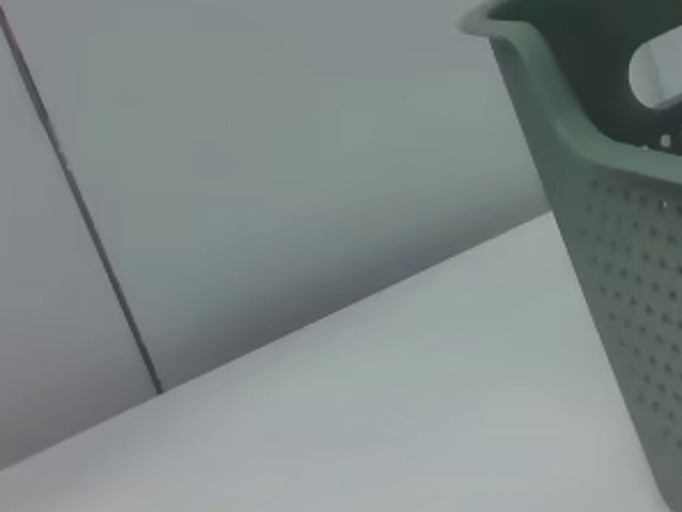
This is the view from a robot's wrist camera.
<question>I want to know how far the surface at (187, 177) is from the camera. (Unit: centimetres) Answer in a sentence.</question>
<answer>The camera is 83.8cm from the surface at (187, 177).</answer>
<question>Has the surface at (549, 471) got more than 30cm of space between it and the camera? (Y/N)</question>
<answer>Y</answer>
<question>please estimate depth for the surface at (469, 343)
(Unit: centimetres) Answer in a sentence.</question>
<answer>The depth is 70.6cm.</answer>
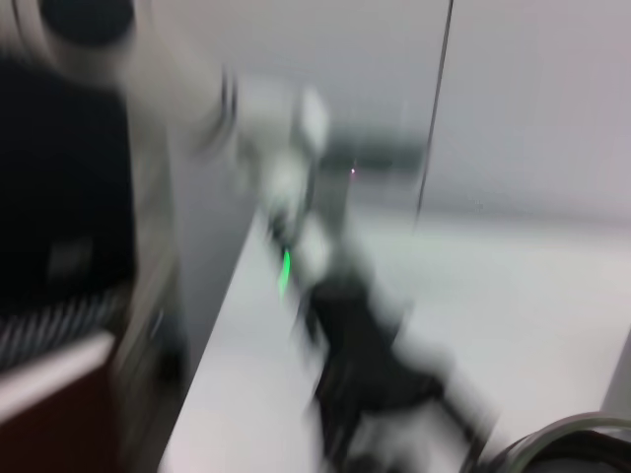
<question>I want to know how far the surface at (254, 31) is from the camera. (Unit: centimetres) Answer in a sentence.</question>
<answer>The camera is 72.5cm from the surface at (254, 31).</answer>
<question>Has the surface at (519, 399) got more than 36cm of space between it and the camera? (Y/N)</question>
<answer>Y</answer>
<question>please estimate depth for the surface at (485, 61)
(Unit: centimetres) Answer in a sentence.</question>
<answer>The depth is 71.1cm.</answer>
